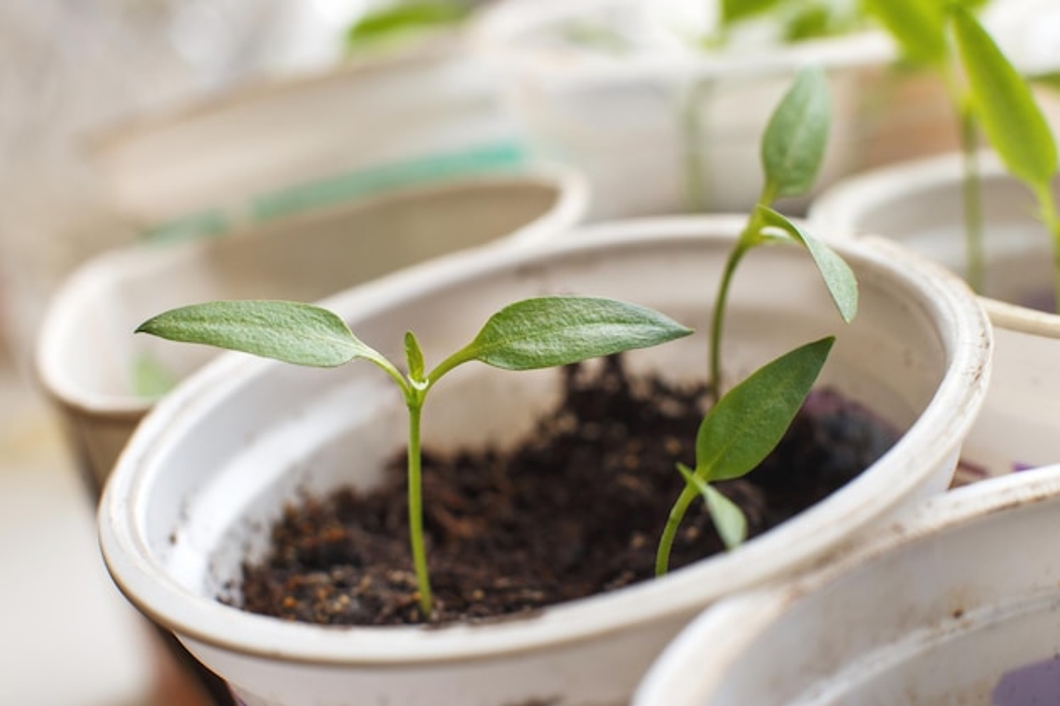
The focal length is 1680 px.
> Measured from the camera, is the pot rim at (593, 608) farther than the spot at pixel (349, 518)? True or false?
False
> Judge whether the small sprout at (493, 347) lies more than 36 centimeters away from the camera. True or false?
False
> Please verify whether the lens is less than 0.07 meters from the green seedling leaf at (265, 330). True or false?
False
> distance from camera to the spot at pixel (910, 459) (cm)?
About 13.7 centimeters
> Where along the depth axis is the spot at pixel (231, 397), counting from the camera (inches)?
About 6.8 inches
